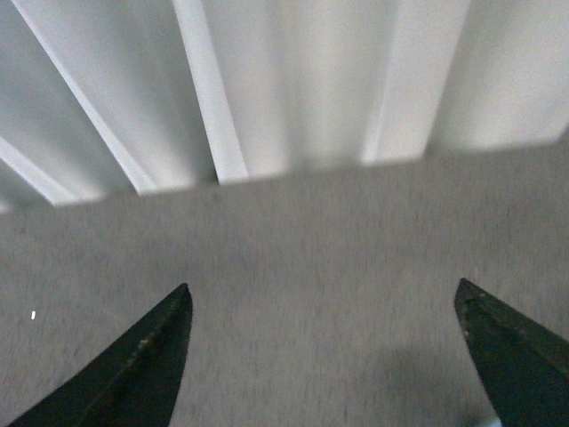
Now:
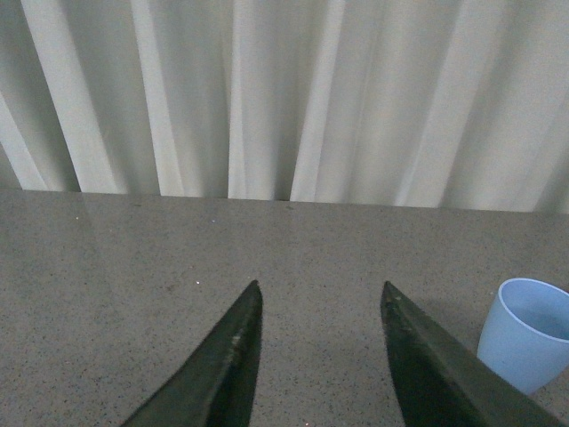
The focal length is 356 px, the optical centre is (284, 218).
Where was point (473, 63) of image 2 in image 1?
out of view
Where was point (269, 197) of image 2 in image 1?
[189, 180]
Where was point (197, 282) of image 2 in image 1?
hidden
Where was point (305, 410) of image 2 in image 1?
out of view
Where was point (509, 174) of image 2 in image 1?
[530, 102]
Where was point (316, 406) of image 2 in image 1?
out of view
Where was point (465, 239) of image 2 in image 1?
[457, 217]
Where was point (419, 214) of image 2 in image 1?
[395, 176]
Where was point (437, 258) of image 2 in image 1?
[415, 263]
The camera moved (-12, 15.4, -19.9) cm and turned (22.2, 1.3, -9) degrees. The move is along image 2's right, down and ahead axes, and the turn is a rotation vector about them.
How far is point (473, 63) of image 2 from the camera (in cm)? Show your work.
Match in image 1: out of view, so can't triangulate
Depth ≈ 52.2 cm
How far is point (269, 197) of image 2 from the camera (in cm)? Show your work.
Match in image 1: (189, 180)
Lens distortion: small
With the camera's turn undone = (189, 180) rotated by (-22.2, -1.3, 9) degrees = (174, 304)
Parallax in y = 304 - 197 = 107 px
Pixels from centre = 304 - 218 = 86 px
Depth = (focal length · move down - pixels from centre · move ahead) / parallax = (356 · 15.4 - 86 · (-19.9)) / 107 = (5482.4 - (-1711.4)) / 107 = 7193.8 / 107 = 67.2 cm
